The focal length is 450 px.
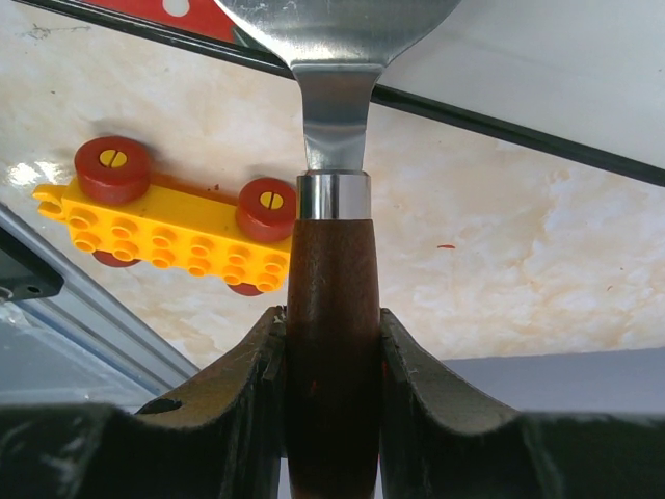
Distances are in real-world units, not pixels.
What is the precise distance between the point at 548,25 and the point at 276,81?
0.294 ft

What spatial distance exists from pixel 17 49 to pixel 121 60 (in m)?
0.04

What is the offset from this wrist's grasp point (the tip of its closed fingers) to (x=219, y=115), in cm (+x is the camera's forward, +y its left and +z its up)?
(2.5, 4.3, 7.3)

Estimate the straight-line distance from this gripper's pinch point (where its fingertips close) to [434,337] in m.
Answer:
0.18

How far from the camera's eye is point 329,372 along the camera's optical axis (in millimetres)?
105

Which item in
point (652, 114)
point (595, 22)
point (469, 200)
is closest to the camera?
point (595, 22)

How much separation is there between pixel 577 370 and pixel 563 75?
26.4cm

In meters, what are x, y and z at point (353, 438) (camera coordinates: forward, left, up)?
(0.105, -0.005, -0.045)

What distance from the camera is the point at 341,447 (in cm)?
10.5

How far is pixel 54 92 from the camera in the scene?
170 millimetres

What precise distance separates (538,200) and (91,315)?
0.29 m

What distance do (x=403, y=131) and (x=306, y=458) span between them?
0.12 m

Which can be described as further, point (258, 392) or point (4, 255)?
point (4, 255)

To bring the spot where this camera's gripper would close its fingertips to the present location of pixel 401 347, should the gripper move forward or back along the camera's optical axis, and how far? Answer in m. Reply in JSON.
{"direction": "back", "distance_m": 0.046}

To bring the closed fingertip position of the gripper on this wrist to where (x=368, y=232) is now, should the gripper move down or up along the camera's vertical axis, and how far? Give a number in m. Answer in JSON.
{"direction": "up", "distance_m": 0.026}

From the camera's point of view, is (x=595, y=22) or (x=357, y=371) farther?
(x=595, y=22)

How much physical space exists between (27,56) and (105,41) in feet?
0.10

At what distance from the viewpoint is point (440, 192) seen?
0.651ft

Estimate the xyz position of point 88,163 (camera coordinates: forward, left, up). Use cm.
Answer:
(17.4, 9.3, 3.3)

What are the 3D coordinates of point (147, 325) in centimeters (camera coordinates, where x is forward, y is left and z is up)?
(32.3, 13.2, -5.5)

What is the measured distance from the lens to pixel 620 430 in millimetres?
32

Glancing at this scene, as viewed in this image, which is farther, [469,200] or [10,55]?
[469,200]

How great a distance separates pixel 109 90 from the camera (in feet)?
0.55

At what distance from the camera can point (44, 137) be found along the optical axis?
188 mm

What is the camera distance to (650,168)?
0.582 ft

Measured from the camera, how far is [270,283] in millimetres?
208

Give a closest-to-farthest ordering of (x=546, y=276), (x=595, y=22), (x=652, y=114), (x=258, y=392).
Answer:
(x=258, y=392)
(x=595, y=22)
(x=652, y=114)
(x=546, y=276)
